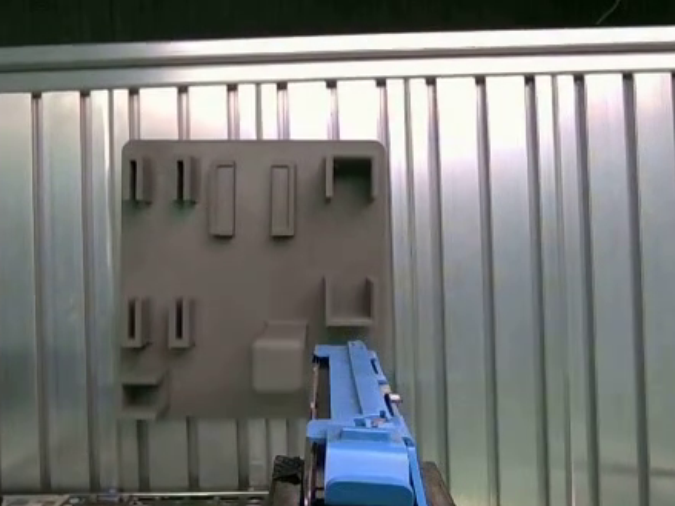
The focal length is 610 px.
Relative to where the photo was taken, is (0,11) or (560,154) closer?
(560,154)

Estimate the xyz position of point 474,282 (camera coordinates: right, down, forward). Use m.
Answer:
(0.109, 0.023, 0.490)

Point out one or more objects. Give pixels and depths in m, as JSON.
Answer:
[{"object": "disk", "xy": [359, 428], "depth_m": 0.135}]

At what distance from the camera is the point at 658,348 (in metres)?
0.497

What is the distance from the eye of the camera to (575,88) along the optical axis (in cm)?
49.1

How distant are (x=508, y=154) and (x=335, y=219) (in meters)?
0.149

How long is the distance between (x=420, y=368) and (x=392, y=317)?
0.046 meters

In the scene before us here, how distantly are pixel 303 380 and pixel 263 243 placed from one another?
155 mm

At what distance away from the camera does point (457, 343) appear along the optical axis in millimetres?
491

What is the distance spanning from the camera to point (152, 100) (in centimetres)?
47.7

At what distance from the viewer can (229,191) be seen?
0.464 metres

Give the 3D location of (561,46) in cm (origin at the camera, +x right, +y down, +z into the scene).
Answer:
(18.1, -16.6, 48.7)

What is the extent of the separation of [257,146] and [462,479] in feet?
1.015

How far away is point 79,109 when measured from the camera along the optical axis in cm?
47.6

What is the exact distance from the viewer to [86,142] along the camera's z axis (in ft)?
1.564

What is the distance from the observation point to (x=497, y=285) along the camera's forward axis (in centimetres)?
49.1

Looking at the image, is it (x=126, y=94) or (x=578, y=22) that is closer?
(x=126, y=94)
